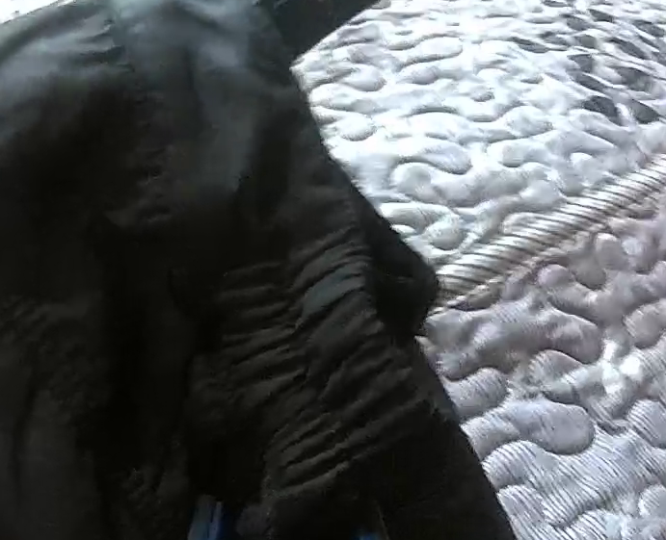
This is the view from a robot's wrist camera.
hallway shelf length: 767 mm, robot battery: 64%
(1) Which lies at a shorter distance from the camera: the spot @ x=319, y=400 or the point at x=572, y=177?
Solution: spot @ x=319, y=400
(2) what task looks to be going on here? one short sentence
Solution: Handling a dark garment on a bed, maybe to fold or straighten it.
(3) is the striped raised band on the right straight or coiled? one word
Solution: Straight
(4) Let me know the depth of the point at x=470, y=358. Answer in cm. Number only.
Solution: 19.6
(5) Of the grey quilted bedspread @ x=627, y=246 and the point at x=216, y=345, which one is farther from the camera?
Solution: grey quilted bedspread @ x=627, y=246
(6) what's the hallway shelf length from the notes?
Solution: 767 mm
(7) Where along the depth axis is the spot @ x=193, y=91, counting from the camera in cm? Number only.
Solution: 13.0
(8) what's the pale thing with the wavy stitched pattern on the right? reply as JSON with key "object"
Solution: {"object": "quilted bedspread"}
